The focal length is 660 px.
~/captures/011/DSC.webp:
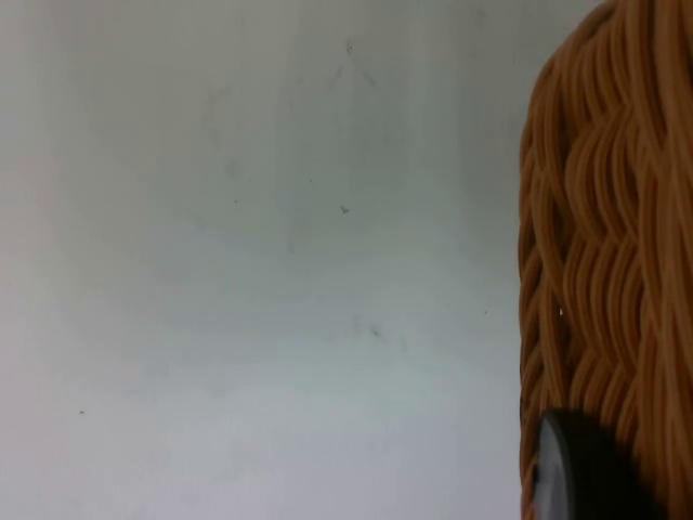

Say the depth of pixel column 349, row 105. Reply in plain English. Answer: The photo places pixel column 349, row 105 at a depth of 29.9 centimetres.
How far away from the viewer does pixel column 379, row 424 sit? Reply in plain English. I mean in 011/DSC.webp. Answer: Looking through the camera, pixel column 379, row 424 is about 31.6 centimetres away.
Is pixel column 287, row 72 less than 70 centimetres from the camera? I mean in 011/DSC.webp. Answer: yes
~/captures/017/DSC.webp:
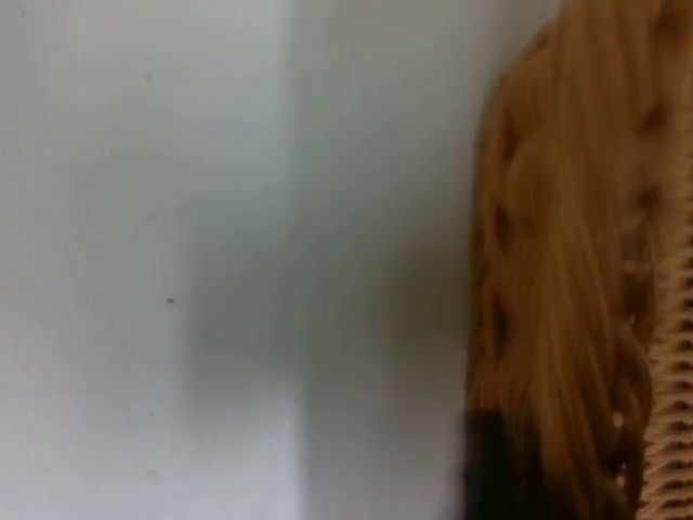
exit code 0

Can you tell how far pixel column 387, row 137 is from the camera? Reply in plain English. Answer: Measured from the camera, pixel column 387, row 137 is 14.9 centimetres away.
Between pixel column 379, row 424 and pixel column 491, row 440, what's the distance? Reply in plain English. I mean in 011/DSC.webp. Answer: Pixel column 379, row 424 and pixel column 491, row 440 are 6.6 centimetres apart.
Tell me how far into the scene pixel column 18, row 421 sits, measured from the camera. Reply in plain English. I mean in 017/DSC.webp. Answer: The camera is separated from pixel column 18, row 421 by 12.6 centimetres.
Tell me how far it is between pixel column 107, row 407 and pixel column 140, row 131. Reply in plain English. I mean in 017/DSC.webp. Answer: Measured point to point, pixel column 107, row 407 and pixel column 140, row 131 are 5.5 centimetres apart.
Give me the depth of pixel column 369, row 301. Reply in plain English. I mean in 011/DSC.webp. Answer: Along the camera's viewing axis, pixel column 369, row 301 is 30.9 centimetres out.
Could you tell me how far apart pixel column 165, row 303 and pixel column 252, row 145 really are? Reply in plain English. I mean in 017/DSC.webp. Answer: Pixel column 165, row 303 and pixel column 252, row 145 are 3.7 centimetres apart.
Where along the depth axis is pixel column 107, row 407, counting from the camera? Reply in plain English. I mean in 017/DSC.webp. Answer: The estimated depth of pixel column 107, row 407 from the camera is 13.2 centimetres.
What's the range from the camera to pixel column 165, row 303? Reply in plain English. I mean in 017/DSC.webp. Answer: In camera coordinates, pixel column 165, row 303 has a depth of 13.4 centimetres.
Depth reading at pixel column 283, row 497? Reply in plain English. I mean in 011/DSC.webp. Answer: Looking through the camera, pixel column 283, row 497 is about 29.7 centimetres away.
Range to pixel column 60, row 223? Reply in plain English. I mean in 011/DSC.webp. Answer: Pixel column 60, row 223 appears at a camera distance of 25.3 centimetres.
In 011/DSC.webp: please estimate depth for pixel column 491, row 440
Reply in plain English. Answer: The photo places pixel column 491, row 440 at a depth of 34.3 centimetres.
